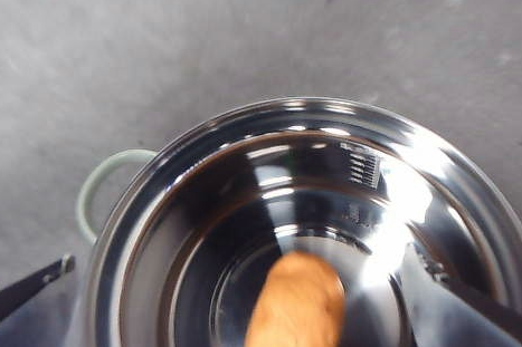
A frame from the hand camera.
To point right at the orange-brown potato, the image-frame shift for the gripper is down.
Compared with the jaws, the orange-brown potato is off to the right.
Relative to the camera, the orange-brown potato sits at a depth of 28.5 cm.
